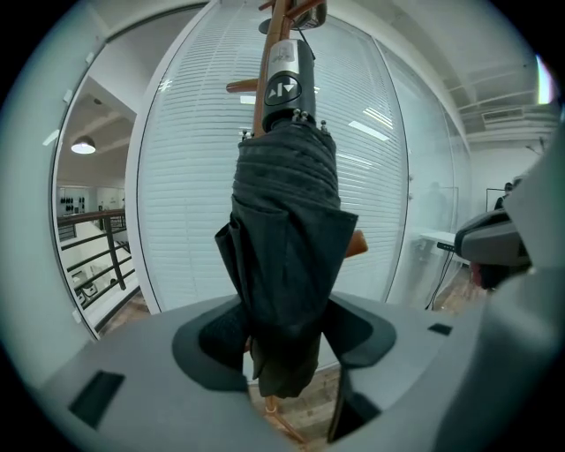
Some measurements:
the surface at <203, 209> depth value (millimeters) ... 329
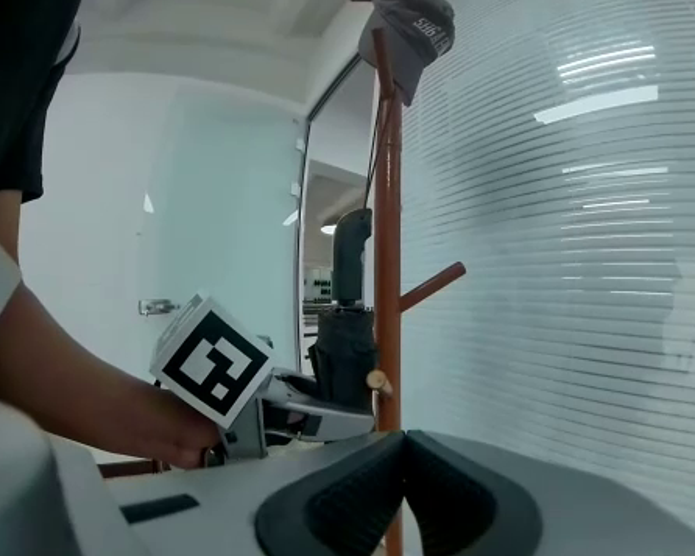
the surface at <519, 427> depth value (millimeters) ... 290
